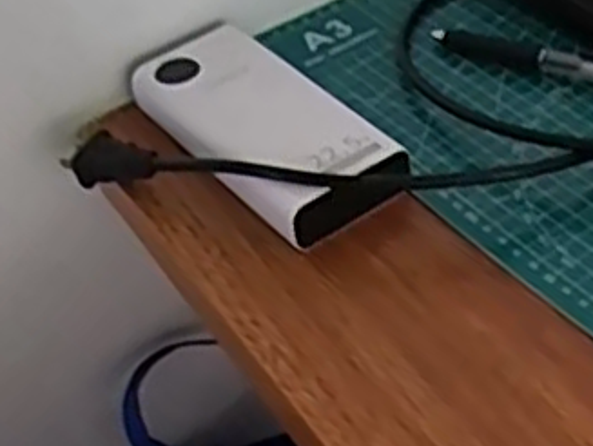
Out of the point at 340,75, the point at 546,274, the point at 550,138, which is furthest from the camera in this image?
the point at 340,75

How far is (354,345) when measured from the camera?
44.2 centimetres

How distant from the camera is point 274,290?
47.2cm

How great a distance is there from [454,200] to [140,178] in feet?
0.489

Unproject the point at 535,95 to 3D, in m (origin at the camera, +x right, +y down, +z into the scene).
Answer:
(0.120, -0.064, 0.544)

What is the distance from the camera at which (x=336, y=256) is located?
48.3cm

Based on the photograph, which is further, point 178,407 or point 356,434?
point 178,407

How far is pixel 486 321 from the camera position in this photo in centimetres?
44.2

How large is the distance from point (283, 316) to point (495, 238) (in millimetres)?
99

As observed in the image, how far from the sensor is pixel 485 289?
455 millimetres

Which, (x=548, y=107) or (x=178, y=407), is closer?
(x=548, y=107)

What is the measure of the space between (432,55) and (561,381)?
0.224 metres

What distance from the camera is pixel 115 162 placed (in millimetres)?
538

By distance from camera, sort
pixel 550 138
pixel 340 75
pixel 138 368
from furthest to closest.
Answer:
pixel 138 368 → pixel 340 75 → pixel 550 138

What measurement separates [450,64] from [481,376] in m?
0.207

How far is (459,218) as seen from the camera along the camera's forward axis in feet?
1.592

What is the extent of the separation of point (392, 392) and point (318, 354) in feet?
0.114

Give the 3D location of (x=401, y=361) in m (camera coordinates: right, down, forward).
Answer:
(0.042, 0.055, 0.434)

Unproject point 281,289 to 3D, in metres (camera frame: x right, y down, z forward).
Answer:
(-0.006, 0.029, 0.473)

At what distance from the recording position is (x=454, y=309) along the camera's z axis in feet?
1.474

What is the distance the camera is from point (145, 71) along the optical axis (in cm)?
55.4

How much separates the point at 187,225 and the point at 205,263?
0.024m

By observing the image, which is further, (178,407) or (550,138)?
(178,407)
